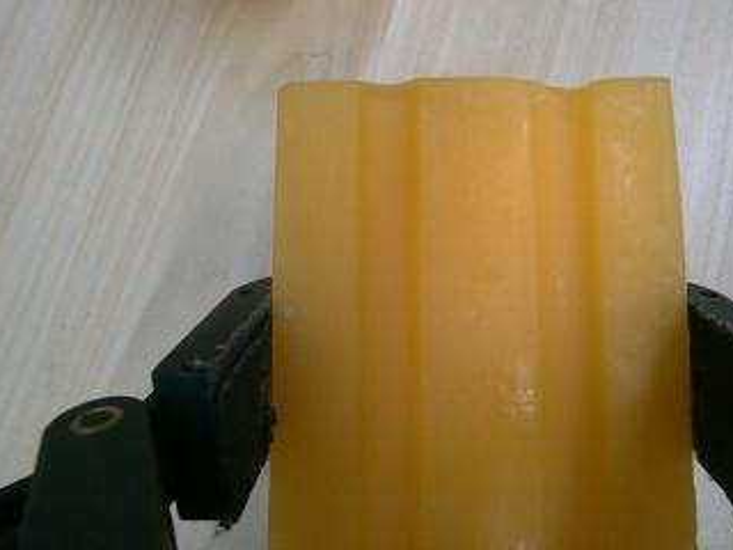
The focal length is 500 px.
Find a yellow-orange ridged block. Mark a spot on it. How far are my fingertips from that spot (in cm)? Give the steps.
Where the fingertips would meet: at (468, 308), depth ≈ 11.4 cm
Yellow-orange ridged block: at (473, 319), depth ≈ 7.7 cm
Ahead = object depth - fingertip depth = 7.7 - 11.4 = -3.7 cm
Right of the fingertips ≈ -0.2 cm
Down from the fingertips ≈ -0.1 cm
Distance = √(ahead² + right² + down²) = √((-3.7)² + (-0.2)² + (-0.1)²) = 3.7 cm
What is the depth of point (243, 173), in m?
0.172
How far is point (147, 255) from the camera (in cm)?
17.0
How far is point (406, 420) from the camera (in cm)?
7.6
